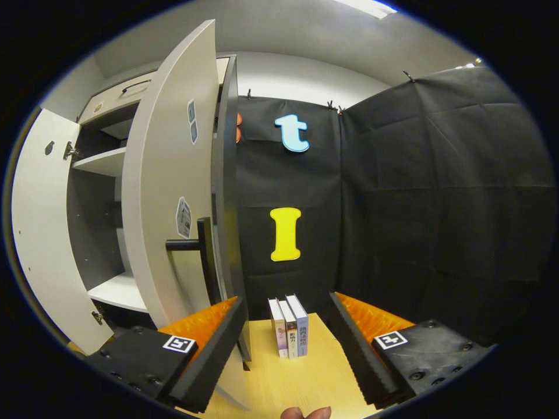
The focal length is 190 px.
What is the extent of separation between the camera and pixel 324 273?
1.035m

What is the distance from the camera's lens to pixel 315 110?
105.7 cm

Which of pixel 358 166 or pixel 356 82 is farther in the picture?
pixel 356 82

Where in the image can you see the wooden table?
[292,378]

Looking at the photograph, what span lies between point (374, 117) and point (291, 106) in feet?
1.682

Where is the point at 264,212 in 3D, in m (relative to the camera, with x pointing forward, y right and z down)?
(0.947, -0.075, 0.015)

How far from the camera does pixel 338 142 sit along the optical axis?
1064 mm

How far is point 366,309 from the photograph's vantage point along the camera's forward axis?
0.099m

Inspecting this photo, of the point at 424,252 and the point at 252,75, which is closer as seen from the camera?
the point at 424,252

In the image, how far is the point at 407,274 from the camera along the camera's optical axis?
0.631m

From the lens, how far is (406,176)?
666mm

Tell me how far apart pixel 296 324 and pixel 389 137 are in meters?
0.962

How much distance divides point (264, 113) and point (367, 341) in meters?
1.147

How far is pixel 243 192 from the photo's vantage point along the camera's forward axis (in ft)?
3.013

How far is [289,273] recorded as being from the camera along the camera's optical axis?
0.985 m

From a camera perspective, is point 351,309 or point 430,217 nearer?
point 351,309

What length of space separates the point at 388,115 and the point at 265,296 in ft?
4.243

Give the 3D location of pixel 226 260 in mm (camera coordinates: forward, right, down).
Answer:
(331, -99, 108)
